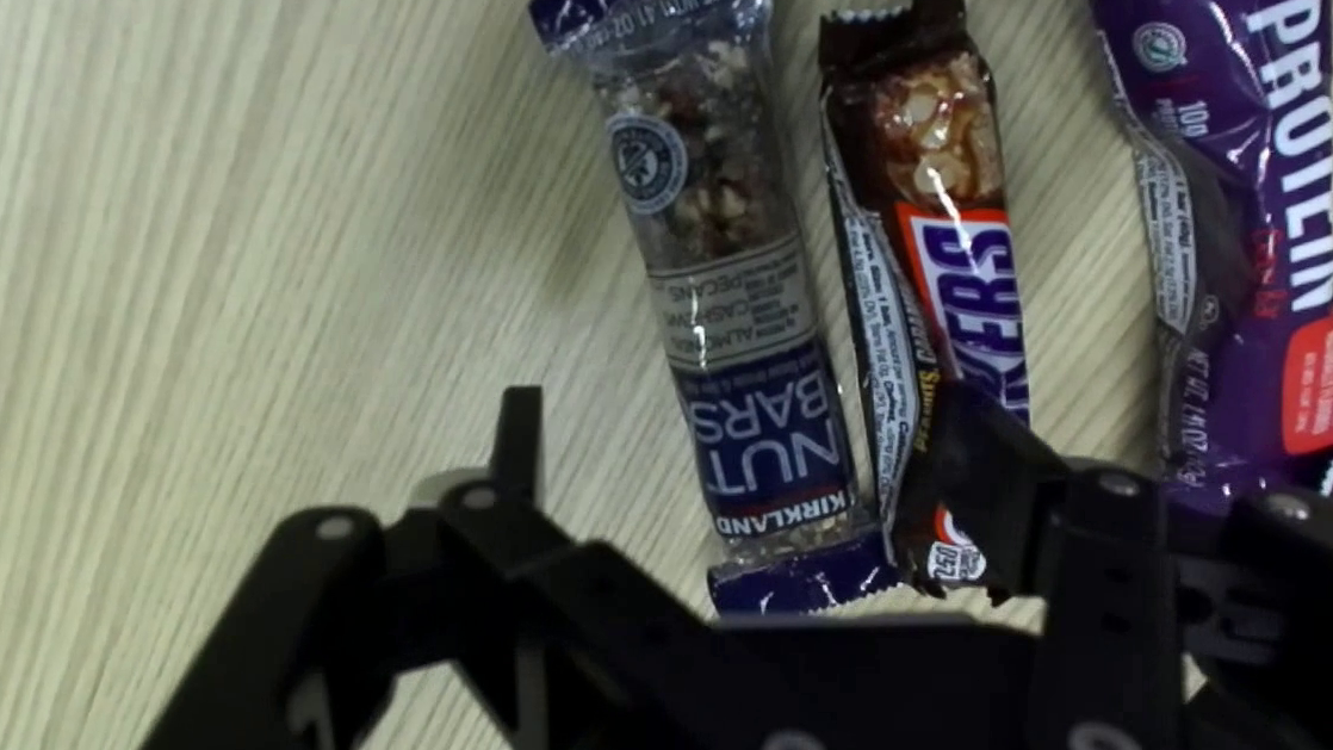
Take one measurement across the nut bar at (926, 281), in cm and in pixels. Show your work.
True span ≈ 3.7 cm
Edges: (848, 291), (1015, 271)
Span in the image = sqrt((1015 - 848)^2 + (291 - 271)^2) = 168 px
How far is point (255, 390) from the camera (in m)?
0.214
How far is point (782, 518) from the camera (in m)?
0.201
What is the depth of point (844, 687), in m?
0.085
